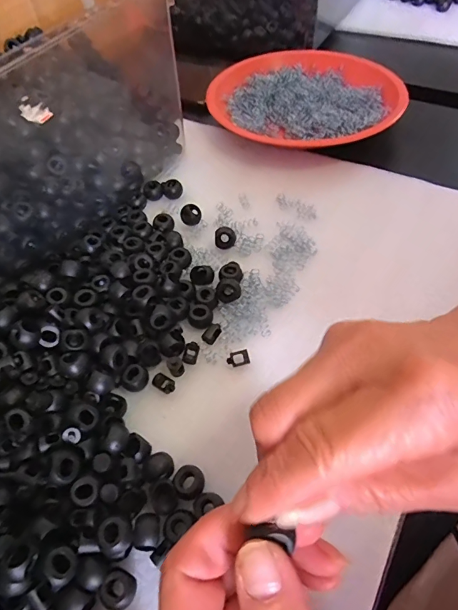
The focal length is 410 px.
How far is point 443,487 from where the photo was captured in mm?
135

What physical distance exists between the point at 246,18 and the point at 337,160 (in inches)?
11.58

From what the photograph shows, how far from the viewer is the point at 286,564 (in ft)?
0.455

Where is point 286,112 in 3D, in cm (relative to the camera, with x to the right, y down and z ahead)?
(5.9, -19.8, 42.2)

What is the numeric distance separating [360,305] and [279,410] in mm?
174

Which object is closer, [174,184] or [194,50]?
[174,184]

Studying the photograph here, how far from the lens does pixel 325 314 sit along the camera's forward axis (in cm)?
29.3

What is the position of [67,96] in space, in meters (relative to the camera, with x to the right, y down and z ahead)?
(-0.138, -0.178, 0.352)

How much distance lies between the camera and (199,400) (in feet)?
0.861

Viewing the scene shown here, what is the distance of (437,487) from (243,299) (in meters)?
0.184

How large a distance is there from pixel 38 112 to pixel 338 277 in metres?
0.233

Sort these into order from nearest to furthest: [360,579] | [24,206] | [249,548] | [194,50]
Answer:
[249,548]
[360,579]
[24,206]
[194,50]

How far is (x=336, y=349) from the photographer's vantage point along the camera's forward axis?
5.79 inches

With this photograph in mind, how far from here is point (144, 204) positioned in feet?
1.183

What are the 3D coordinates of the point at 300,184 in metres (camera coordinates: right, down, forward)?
(0.063, -0.107, 0.365)

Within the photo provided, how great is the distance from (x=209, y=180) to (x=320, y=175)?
10.0cm

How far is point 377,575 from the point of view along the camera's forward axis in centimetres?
19.9

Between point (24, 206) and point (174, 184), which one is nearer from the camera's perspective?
point (24, 206)

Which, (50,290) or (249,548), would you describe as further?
(50,290)

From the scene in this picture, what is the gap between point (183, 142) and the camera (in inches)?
15.76

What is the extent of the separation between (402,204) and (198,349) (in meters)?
0.217

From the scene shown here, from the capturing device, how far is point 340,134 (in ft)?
1.274

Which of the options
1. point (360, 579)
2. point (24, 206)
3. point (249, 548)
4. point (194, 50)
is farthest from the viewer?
point (194, 50)
